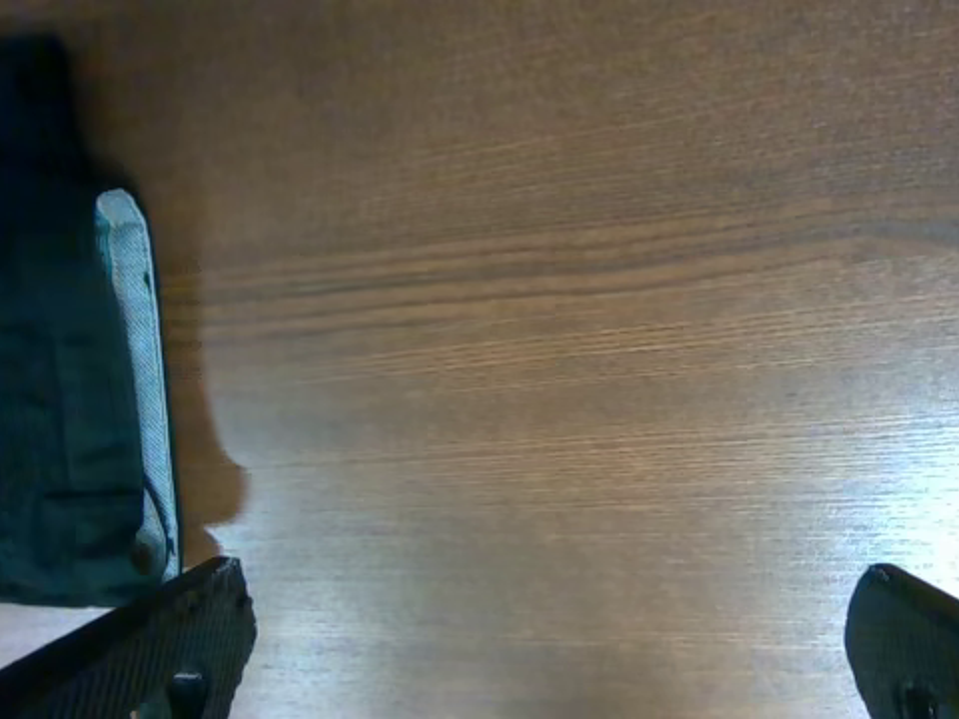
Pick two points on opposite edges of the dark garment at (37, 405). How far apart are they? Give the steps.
Real size ≈ 30.5 cm
Edges: (37, 40), (37, 602)
Size in the image = 602 - 40 = 562 px
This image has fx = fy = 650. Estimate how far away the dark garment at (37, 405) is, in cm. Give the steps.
Depth = focal length * real size / size in the image = 650 * 30.5 / 562 = 35.3 cm
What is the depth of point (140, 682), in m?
0.070
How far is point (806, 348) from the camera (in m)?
0.278
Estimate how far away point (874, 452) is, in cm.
28.2
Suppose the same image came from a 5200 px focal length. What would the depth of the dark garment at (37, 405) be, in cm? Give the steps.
Depth = focal length * real size / size in the image = 5200 * 30.5 / 562 = 282.2 cm
